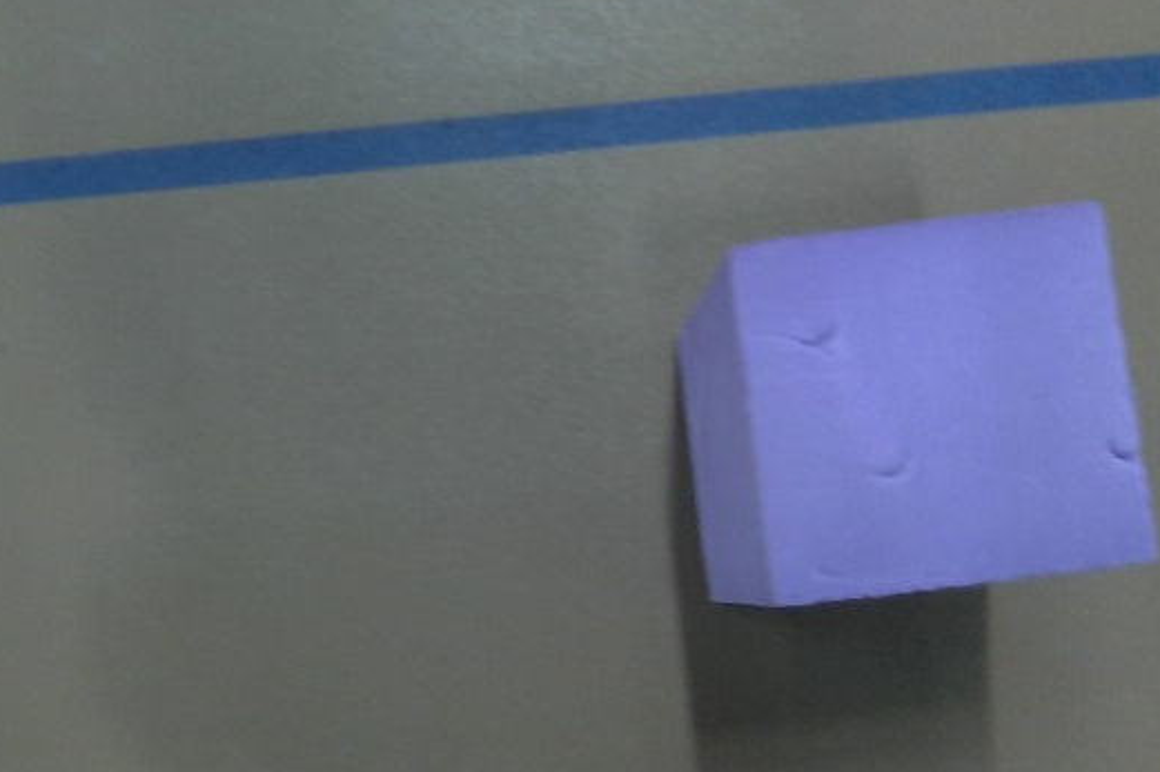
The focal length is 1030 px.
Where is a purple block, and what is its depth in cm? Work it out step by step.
Location: (911, 408)
Edge pixels: (889, 227), (935, 587)
Span in pixels = sqrt((935 - 889)^2 + (587 - 227)^2) = 363 px
True span: about 6.0 cm
Distance from the camera = focal length * true span / span in pixels = 1030 * 6.0 / 363 = 17.0 cm
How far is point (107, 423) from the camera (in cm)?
23.5
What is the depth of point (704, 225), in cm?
23.1
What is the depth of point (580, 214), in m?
0.233
